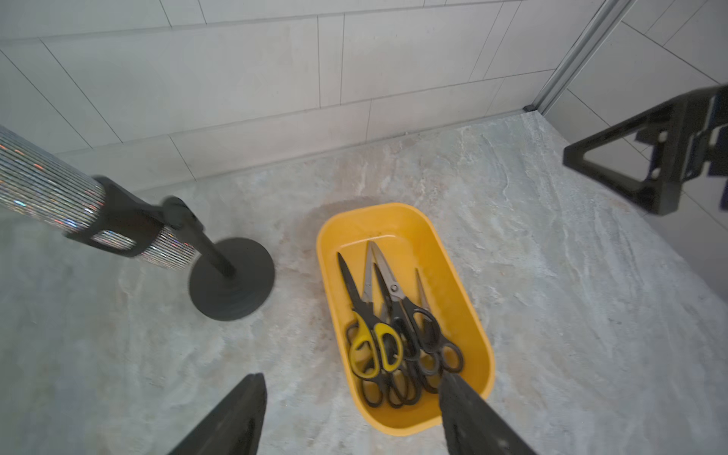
the spot at pixel column 460, row 72 z distance from camera = 49.4 centimetres
depth at the spot at pixel column 145, row 186 = 39.4 centimetres
extra camera distance the spot at pixel column 339, row 365 compared to the spot at pixel column 78, row 229 = 14.1 centimetres
the spot at pixel column 440, row 187 depth (from camera) = 44.9 centimetres
